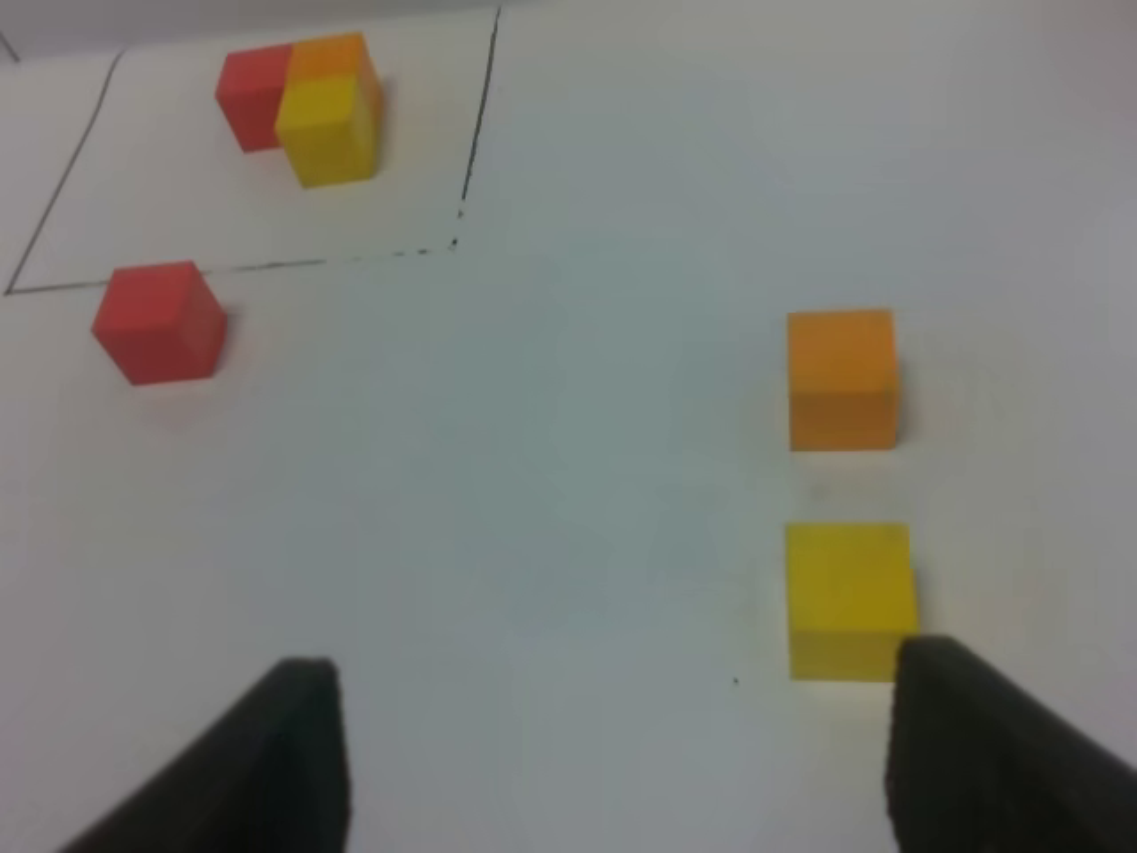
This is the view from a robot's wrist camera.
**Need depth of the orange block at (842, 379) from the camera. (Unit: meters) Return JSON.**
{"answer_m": 0.408}

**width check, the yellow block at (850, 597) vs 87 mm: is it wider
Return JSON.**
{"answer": false}

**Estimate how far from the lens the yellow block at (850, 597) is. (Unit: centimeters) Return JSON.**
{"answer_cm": 35.3}

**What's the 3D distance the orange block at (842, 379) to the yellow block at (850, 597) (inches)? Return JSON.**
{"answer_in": 3.6}

